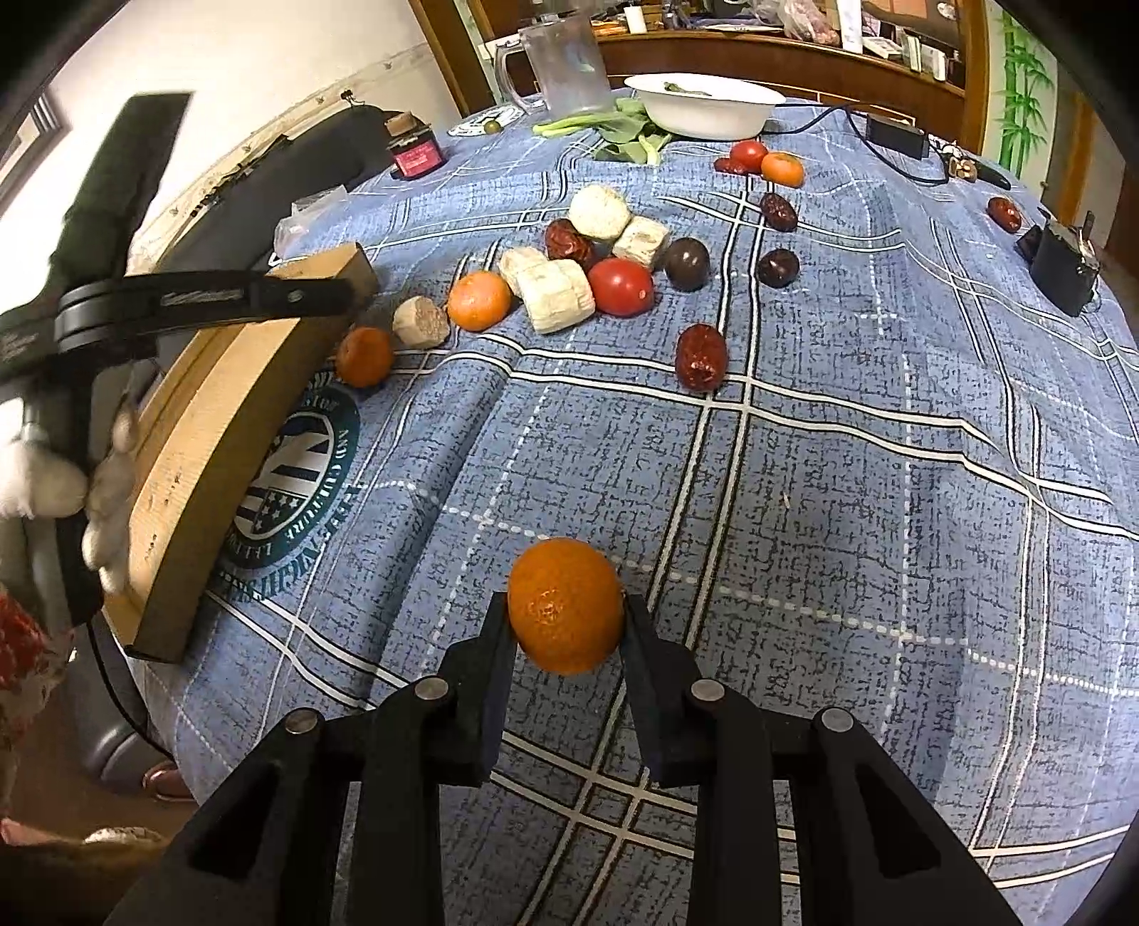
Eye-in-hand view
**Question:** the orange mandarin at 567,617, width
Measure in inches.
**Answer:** Around 1.1 inches, I'd say.

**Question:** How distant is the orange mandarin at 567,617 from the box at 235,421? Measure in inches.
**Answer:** Estimated: 8.5 inches.

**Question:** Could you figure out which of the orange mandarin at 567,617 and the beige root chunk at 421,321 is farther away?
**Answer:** The beige root chunk is further away.

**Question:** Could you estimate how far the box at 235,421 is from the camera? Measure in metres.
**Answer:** Depth: 0.191 metres.

